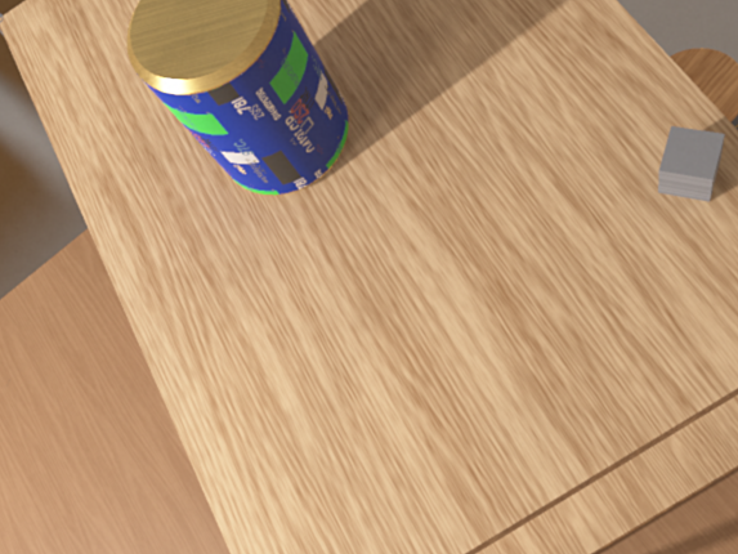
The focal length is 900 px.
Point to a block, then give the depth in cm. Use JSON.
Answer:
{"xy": [690, 162], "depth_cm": 40.0}

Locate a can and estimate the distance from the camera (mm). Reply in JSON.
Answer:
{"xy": [238, 71], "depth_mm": 381}

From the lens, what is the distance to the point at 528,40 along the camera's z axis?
47.1 centimetres

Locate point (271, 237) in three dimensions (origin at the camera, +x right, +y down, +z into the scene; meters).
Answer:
(-0.051, -0.021, 0.473)

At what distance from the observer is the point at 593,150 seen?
1.443ft

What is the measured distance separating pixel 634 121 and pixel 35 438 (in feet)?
2.082

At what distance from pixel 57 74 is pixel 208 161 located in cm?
13.3

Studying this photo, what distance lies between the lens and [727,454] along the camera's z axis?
655 millimetres

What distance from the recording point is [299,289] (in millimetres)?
457

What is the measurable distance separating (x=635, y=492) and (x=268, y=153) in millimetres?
396

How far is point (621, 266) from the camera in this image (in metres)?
0.416

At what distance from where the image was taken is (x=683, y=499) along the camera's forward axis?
659 millimetres

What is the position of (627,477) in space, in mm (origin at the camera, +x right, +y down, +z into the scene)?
(190, 147, 668)

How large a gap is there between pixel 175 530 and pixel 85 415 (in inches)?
5.74

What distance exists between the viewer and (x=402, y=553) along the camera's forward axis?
1.304ft

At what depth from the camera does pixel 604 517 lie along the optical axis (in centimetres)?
66.3
